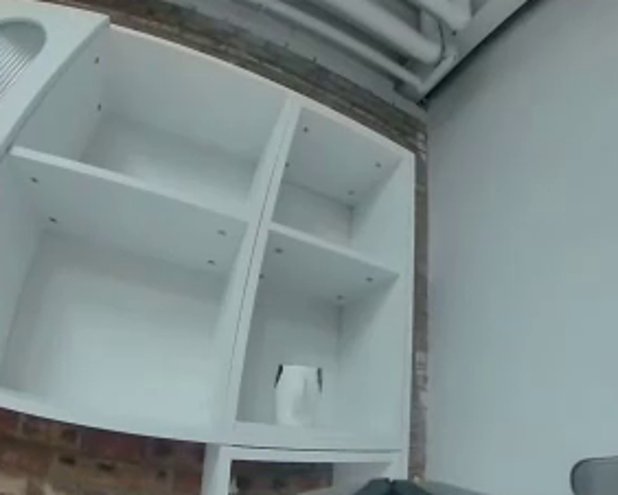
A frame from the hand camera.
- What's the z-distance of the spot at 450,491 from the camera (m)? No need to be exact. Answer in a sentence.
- Relative to the camera, the spot at 450,491 sits at a depth of 0.08 metres.
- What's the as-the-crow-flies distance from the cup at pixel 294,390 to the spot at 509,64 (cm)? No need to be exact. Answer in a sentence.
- distance from the cup at pixel 294,390 to the spot at 509,64 is roughly 133 centimetres
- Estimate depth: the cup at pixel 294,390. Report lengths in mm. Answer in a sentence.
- From where the picture was taken, the cup at pixel 294,390 is about 472 millimetres away.
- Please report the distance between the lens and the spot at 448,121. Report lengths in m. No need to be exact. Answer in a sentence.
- Measured from the camera, the spot at 448,121 is 1.29 metres away.
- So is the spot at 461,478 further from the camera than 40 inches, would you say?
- No
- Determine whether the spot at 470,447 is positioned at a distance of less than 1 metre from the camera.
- Yes
